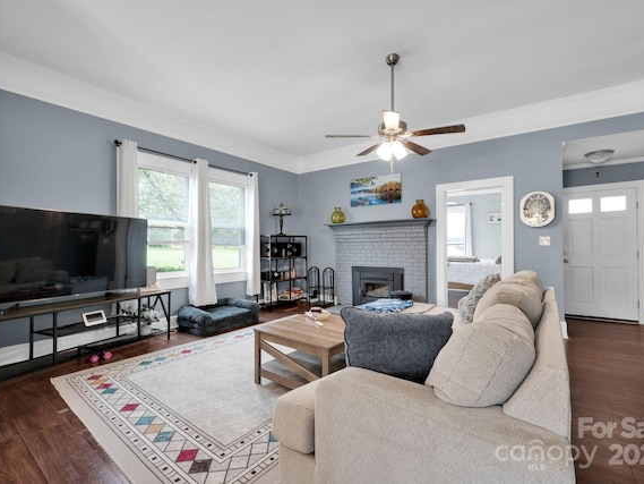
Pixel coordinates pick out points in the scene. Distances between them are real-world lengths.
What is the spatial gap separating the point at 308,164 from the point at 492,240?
5.30 meters

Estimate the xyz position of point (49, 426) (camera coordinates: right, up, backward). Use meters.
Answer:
(-1.71, -1.16, -2.10)

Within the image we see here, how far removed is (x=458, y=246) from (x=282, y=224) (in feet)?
17.1

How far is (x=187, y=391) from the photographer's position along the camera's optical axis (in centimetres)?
255

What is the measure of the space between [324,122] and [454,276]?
4.15 meters

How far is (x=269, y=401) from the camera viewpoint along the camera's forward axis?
7.80 ft

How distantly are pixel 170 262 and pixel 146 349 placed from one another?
4.49 feet

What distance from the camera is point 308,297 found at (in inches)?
233

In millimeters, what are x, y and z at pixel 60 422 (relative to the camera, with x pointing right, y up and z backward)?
(-1682, -1160, -2149)

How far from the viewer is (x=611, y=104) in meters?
3.60

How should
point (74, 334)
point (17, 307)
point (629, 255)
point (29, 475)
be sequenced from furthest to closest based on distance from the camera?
point (629, 255) → point (74, 334) → point (17, 307) → point (29, 475)

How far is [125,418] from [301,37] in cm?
314

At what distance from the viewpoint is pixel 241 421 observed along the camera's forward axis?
6.98ft

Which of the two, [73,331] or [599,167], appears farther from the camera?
[599,167]

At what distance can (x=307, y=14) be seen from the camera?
2.46m

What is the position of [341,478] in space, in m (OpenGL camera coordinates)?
(0.07, -0.86, -1.18)

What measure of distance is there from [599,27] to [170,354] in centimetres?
486

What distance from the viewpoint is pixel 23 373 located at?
291cm

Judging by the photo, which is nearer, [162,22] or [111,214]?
[162,22]

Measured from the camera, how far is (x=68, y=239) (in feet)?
10.7

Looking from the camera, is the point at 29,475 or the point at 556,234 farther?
the point at 556,234

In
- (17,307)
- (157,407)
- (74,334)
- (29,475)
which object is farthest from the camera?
(74,334)

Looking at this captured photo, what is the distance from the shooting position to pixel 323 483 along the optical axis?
123 cm
